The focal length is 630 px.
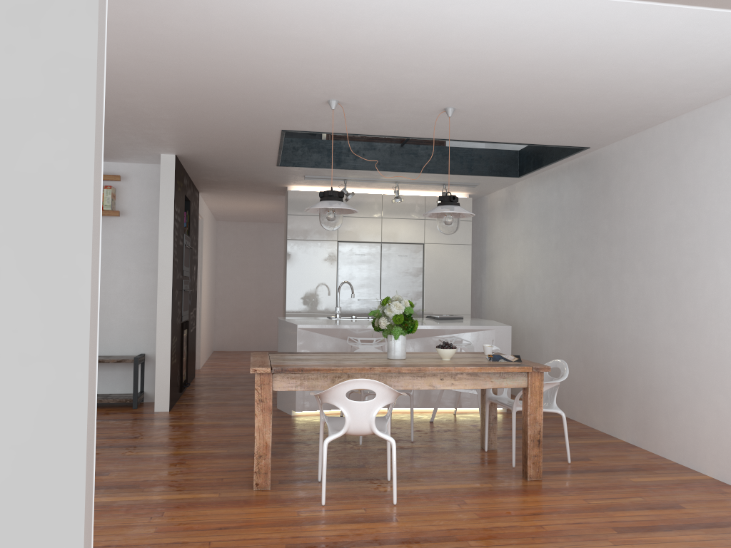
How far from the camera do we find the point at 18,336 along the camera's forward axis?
71.6 inches

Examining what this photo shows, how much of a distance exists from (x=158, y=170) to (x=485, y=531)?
16.7ft

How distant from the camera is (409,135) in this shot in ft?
17.4

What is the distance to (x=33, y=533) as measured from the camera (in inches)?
71.3

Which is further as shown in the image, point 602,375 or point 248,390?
point 248,390

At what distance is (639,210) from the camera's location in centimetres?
506

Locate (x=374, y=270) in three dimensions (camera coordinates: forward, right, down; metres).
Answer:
(8.06, 0.11, -0.04)

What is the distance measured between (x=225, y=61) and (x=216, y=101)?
817mm

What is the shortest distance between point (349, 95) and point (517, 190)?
377 cm

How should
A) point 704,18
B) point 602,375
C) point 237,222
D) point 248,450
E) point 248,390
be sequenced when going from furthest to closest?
point 237,222 > point 248,390 > point 602,375 > point 248,450 > point 704,18

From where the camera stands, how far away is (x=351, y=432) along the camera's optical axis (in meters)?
3.61

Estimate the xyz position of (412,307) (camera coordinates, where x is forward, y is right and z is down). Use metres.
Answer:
(4.37, 0.32, 0.23)

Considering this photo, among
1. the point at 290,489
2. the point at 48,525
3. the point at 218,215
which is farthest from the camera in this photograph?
the point at 218,215

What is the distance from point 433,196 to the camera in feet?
26.9

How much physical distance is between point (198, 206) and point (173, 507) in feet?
18.7

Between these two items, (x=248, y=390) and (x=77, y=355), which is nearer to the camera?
(x=77, y=355)

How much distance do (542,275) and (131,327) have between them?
4371mm

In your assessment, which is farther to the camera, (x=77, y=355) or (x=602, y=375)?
(x=602, y=375)

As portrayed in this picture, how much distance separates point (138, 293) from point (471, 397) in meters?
3.59

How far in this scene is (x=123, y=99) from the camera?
4407 mm

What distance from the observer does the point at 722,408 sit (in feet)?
13.5

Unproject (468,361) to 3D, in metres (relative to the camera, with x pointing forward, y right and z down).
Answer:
(4.28, 0.70, 0.59)

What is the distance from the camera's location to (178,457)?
4.47 metres
